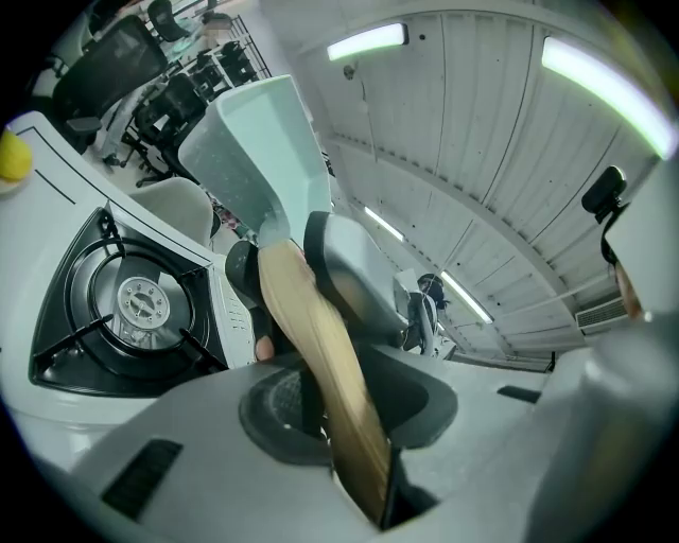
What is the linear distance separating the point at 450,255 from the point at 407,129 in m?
2.14

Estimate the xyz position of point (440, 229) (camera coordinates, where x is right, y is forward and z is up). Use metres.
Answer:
(1.672, 2.427, 0.661)

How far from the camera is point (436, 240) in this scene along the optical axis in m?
2.70

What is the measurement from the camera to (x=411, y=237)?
11.194ft

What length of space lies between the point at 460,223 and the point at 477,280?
3.672 feet

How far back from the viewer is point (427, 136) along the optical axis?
1.46 m

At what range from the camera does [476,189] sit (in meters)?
1.40

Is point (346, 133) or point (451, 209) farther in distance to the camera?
point (346, 133)

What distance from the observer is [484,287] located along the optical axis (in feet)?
7.24

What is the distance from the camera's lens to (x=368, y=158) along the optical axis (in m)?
2.70

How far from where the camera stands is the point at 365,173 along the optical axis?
3182mm

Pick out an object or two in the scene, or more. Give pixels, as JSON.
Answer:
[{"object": "burner", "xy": [138, 302]}, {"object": "handle", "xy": [319, 360]}]

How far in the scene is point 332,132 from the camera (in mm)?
2952

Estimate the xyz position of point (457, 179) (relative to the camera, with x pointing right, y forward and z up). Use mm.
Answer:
(1398, 1542, 1075)

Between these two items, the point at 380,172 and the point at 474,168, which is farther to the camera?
the point at 380,172

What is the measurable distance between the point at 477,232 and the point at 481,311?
124.9 cm

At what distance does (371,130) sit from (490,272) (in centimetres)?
281.5

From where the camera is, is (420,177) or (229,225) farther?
(420,177)
